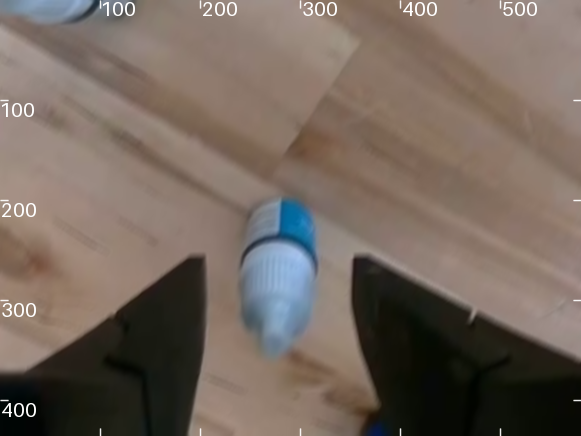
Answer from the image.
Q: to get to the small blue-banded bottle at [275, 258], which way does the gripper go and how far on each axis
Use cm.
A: 0.3 cm left; 0.7 cm up; 0.5 cm back.
